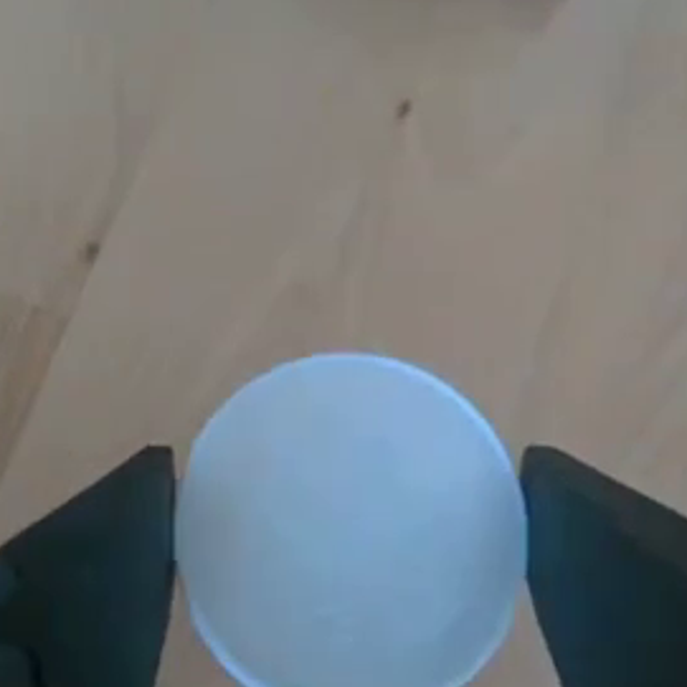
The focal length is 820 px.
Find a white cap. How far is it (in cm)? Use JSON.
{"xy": [348, 505], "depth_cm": 9.7}
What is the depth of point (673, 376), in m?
0.167
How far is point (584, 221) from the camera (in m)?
0.172
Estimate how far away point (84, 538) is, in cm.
7.8
